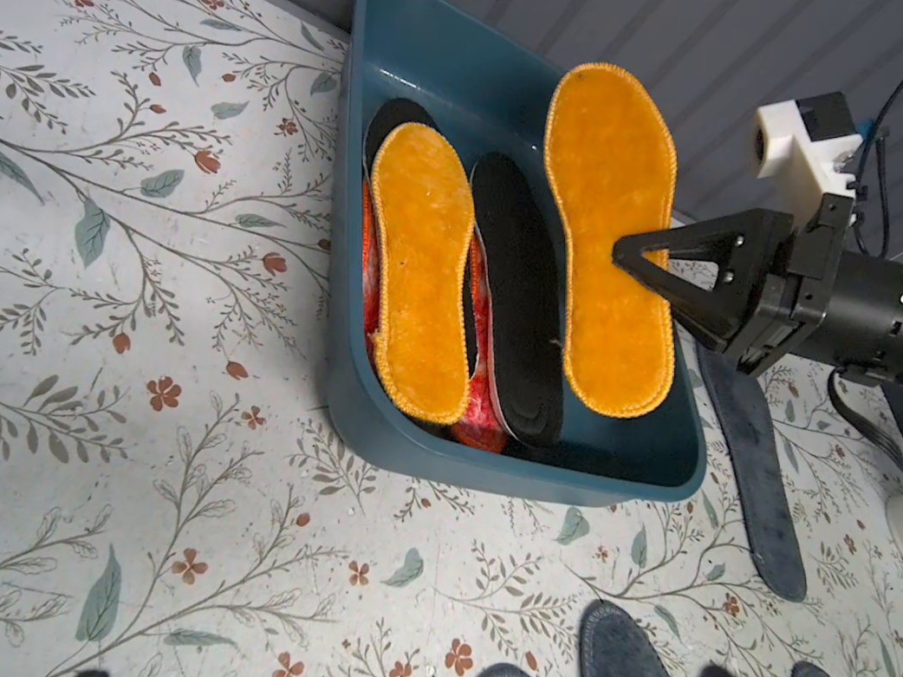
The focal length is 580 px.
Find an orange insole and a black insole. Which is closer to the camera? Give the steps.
Orange insole: at (610, 153), depth ≈ 37.2 cm
Black insole: at (523, 283), depth ≈ 41.1 cm
Compare the depths: 37.2 < 41.1
Answer: orange insole
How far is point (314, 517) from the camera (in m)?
0.296
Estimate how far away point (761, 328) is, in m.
0.296
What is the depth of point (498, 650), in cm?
31.6
